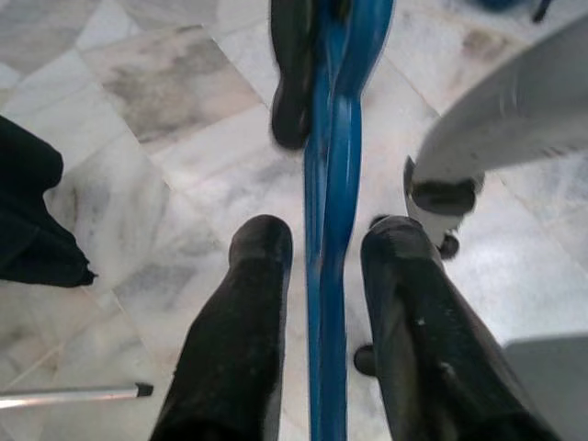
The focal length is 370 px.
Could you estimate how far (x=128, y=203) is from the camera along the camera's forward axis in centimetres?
88.3

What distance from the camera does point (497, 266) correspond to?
81.7 centimetres

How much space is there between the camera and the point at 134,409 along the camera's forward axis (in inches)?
31.33

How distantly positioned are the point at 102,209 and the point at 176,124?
0.273m

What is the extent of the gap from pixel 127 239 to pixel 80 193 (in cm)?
17.8

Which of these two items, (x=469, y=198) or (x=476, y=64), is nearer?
(x=469, y=198)

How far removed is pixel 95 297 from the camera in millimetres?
848

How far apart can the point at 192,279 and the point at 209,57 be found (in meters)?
0.564

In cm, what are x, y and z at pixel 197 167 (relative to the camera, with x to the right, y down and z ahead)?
(-23.8, -13.2, 88.3)

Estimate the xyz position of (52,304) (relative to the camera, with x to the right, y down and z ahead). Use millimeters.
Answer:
(-573, 191, 859)

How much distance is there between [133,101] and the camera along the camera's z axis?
0.934 m

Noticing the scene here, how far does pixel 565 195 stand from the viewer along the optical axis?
2.718ft

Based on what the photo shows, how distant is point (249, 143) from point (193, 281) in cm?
34.6

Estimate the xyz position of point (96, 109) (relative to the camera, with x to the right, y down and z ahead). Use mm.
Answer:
(-513, -291, 939)

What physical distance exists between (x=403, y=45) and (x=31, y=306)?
1.097m

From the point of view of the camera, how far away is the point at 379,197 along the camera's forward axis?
2.745ft

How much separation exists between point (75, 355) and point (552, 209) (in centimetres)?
113.0

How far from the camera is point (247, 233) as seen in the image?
9.4cm

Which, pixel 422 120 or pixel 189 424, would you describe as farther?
pixel 422 120

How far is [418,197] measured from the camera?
0.489 metres

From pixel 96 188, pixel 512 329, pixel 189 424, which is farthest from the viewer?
pixel 96 188

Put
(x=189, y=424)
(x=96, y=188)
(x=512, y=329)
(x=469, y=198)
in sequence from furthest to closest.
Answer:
(x=96, y=188) → (x=512, y=329) → (x=469, y=198) → (x=189, y=424)
